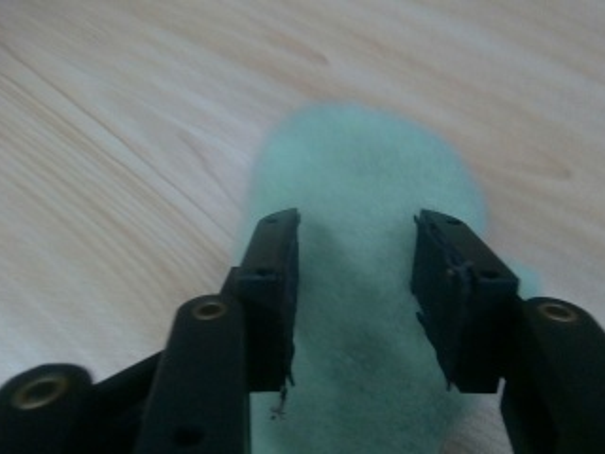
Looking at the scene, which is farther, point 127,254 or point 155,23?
point 155,23

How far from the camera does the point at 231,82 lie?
0.156 meters

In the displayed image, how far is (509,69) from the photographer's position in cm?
15.6

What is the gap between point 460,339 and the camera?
75mm

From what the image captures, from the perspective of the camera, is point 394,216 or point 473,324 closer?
point 473,324

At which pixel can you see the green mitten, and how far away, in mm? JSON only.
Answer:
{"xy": [356, 180], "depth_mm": 127}

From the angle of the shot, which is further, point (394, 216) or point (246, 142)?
point (246, 142)

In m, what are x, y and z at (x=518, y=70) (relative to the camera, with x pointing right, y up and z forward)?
(0.084, 0.060, 0.155)

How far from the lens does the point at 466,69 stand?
156 millimetres

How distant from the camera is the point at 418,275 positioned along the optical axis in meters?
0.100

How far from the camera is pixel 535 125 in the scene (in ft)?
0.477

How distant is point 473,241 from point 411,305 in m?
0.028

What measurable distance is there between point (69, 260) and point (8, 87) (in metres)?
0.078

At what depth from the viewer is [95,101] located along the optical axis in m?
0.154

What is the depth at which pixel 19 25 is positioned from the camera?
0.170m

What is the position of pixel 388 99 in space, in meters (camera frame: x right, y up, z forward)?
(0.032, 0.047, 0.151)

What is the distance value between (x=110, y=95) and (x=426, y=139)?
11.7 cm

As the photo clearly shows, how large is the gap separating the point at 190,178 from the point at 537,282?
116 mm
